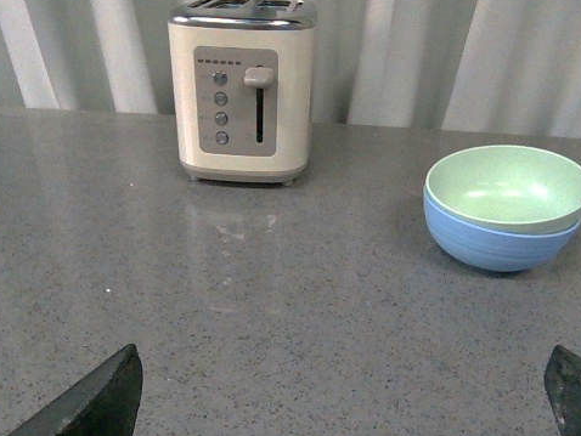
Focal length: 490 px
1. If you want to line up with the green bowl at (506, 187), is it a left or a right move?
right
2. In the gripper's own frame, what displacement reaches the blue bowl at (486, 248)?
right: 146 millimeters, down: 116 millimeters, forward: 263 millimeters
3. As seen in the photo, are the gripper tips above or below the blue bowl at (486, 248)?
below
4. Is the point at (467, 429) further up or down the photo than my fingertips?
down
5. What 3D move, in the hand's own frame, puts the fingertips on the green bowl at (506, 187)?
right: 200 millimeters, down: 105 millimeters, forward: 369 millimeters
